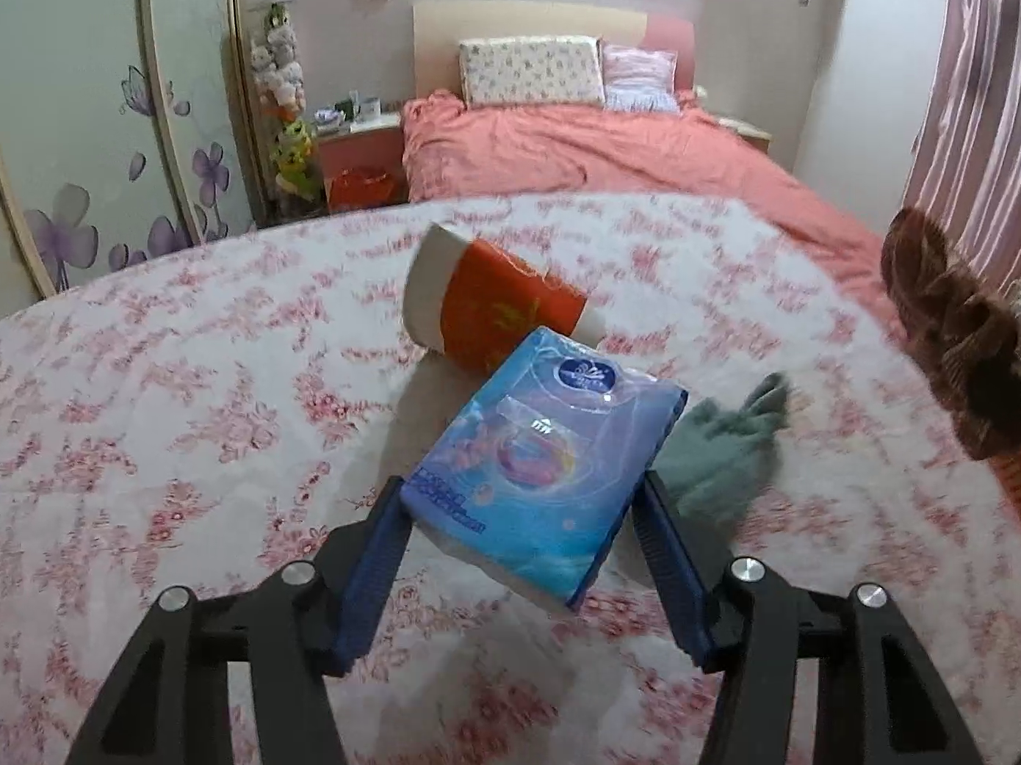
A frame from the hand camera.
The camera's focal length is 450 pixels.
> If pixel rows were numbered from the bottom of the photo upward, which of the blue tissue pack or the orange-and-white cup would sit on a higher-numbered row?
the orange-and-white cup
> With focus locked on the orange-and-white cup, does the blue tissue pack sit behind the focus or in front of the focus?
in front of the focus
> Moving straight at a fixed speed, which of the blue tissue pack or the orange-and-white cup would take the camera more seconds to touch?
the orange-and-white cup
